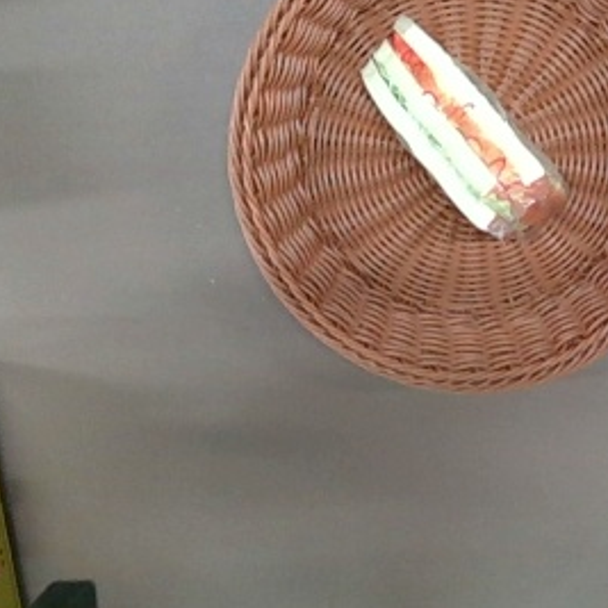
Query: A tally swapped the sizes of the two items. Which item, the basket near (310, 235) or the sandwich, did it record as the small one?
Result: the basket
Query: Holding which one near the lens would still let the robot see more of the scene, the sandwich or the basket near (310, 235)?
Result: the sandwich
